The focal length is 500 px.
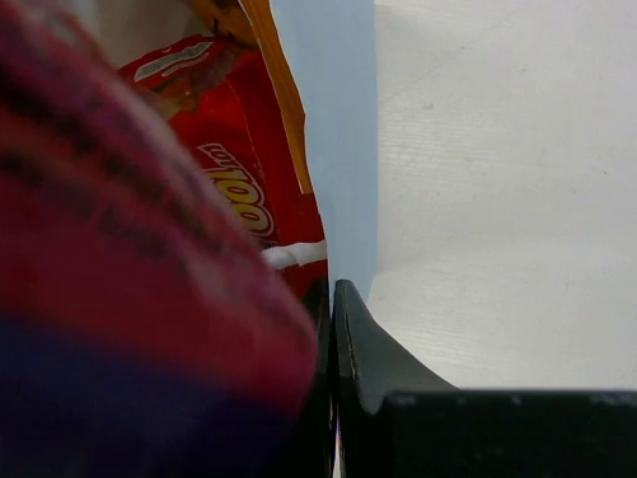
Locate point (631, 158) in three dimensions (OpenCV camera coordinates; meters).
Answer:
(0.234, -0.060, 0.362)

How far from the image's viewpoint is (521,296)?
0.375m

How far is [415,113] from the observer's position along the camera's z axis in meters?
0.373

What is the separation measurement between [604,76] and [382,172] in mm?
180

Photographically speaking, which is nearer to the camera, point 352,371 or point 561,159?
point 352,371

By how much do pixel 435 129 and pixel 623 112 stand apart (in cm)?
14.1

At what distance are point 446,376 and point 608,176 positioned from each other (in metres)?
0.195

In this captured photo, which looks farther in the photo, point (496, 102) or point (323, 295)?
point (496, 102)

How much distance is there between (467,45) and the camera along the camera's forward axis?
36.7 cm

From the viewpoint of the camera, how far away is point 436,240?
1.240 ft

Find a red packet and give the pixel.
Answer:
(220, 160)

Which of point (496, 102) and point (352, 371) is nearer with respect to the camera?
point (352, 371)

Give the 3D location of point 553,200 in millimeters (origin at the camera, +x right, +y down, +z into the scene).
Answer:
(177, -29, 368)

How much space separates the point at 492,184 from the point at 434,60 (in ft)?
0.340

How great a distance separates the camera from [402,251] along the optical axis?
0.381m

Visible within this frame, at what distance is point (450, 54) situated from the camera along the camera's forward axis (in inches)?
14.49

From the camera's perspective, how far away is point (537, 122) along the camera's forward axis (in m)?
0.366

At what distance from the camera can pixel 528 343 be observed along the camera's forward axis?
37.7 centimetres
